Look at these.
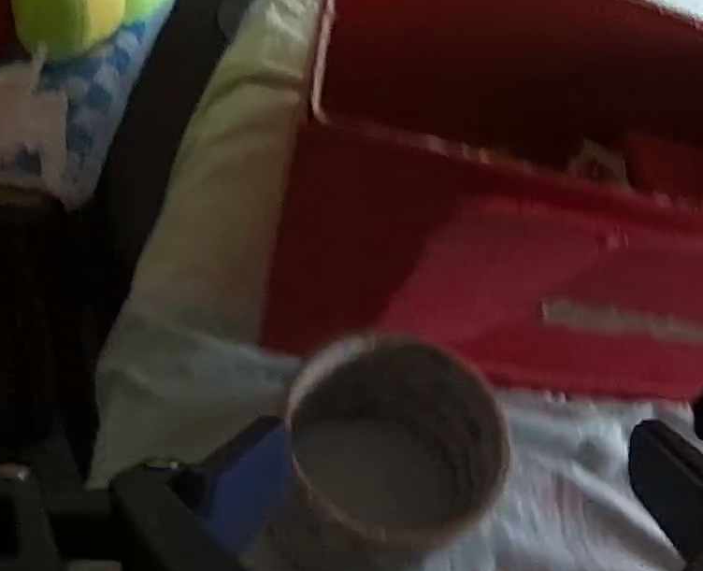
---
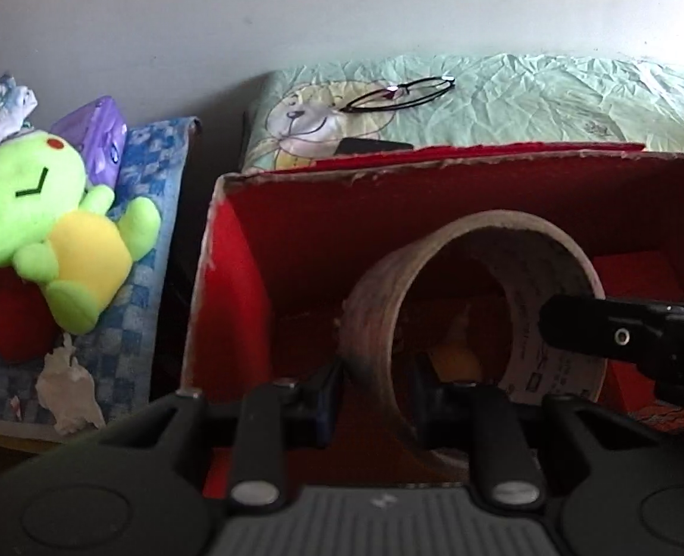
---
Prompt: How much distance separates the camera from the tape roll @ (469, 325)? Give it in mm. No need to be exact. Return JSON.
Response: {"estimate_mm": 288}

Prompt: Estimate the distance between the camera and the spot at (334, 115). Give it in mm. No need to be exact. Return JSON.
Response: {"estimate_mm": 460}

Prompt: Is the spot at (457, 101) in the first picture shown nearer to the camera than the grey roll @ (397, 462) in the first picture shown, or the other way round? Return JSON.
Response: {"estimate": "grey roll @ (397, 462) in the first picture shown"}

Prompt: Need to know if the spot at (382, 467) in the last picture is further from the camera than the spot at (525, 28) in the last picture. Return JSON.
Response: {"estimate": false}

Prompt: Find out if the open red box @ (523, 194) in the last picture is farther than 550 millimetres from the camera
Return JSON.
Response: {"estimate": false}

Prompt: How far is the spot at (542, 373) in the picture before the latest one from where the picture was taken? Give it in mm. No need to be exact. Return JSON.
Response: {"estimate_mm": 309}

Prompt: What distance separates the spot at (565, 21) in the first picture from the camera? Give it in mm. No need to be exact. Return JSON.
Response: {"estimate_mm": 366}

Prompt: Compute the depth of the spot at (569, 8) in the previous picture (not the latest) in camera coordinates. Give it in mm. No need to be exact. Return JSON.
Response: {"estimate_mm": 360}

